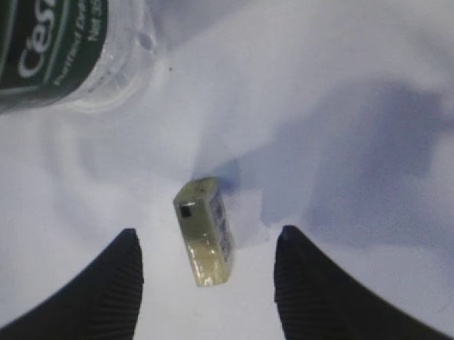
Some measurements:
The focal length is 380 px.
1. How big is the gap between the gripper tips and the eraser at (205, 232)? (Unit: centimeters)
About 0.5 centimeters.
